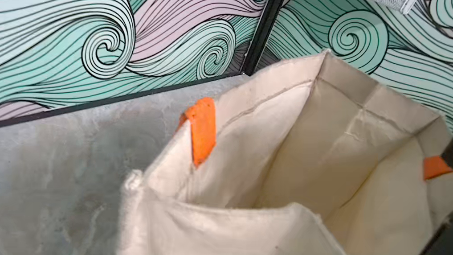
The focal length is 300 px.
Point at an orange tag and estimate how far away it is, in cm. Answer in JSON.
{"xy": [199, 113], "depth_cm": 19.5}
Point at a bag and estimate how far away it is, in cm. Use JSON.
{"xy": [303, 215], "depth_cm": 13.5}
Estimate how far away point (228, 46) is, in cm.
81.9
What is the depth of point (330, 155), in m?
0.339
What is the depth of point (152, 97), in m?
0.634
